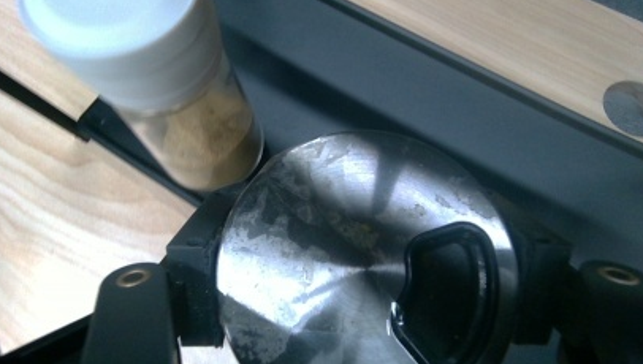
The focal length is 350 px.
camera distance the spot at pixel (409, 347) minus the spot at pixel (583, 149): -21.2 centimeters
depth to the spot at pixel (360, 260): 7.0 centimeters
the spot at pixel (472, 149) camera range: 27.3 centimeters
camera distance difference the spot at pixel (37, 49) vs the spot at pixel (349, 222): 22.4 centimeters
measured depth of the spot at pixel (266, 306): 6.7 centimeters
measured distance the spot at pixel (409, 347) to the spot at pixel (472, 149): 23.9 centimeters
